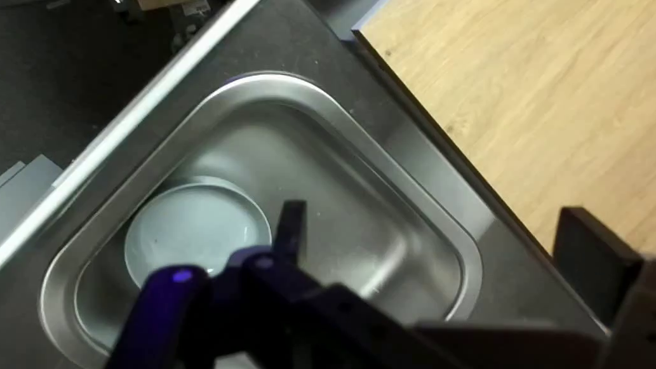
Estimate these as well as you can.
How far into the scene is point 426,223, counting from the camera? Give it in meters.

0.616

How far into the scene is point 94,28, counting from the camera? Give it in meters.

1.357

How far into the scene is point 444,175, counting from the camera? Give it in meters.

0.581

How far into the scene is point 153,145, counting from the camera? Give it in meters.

0.461

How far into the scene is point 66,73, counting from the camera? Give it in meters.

1.369

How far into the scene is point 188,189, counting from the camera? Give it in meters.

0.637

